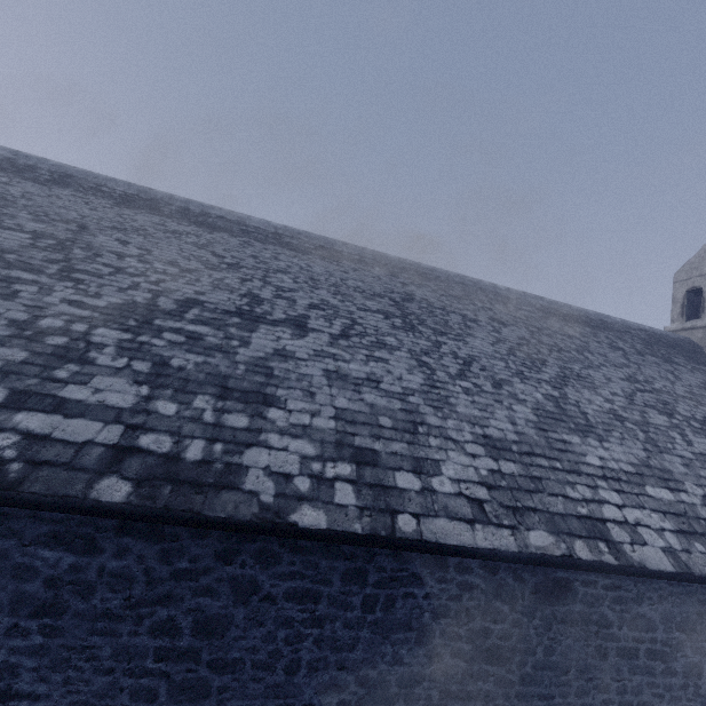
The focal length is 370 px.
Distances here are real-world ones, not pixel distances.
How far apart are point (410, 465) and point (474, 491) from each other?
37.5 inches

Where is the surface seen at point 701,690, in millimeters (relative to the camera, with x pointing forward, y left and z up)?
(5105, -4883, -4720)

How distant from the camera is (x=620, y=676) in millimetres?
4854

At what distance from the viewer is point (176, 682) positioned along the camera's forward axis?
12.4ft

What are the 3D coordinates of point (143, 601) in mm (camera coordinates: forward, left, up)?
(3785, 2137, -2535)

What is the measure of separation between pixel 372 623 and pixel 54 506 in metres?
3.56

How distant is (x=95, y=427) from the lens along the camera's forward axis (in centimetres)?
422

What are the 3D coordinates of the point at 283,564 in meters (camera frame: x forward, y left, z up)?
(4.10, 0.77, -2.35)

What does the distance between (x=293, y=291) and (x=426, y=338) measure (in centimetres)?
315

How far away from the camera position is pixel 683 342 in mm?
13291

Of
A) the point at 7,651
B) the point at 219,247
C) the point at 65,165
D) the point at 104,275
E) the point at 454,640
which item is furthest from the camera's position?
the point at 65,165

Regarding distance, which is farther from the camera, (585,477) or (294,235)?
(294,235)

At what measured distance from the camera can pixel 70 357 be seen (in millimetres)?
4903

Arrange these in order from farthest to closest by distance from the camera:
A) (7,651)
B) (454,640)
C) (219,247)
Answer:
(219,247) > (454,640) > (7,651)

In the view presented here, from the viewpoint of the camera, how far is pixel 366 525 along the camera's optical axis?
4.20m

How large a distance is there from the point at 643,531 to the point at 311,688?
16.5ft

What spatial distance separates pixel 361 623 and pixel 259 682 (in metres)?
1.20

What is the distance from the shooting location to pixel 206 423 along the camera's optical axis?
4685mm

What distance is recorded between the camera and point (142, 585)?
3796 millimetres

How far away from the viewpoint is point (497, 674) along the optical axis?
14.8 ft

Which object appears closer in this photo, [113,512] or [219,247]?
[113,512]

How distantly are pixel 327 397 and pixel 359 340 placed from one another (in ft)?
6.28

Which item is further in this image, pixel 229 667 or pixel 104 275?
pixel 104 275
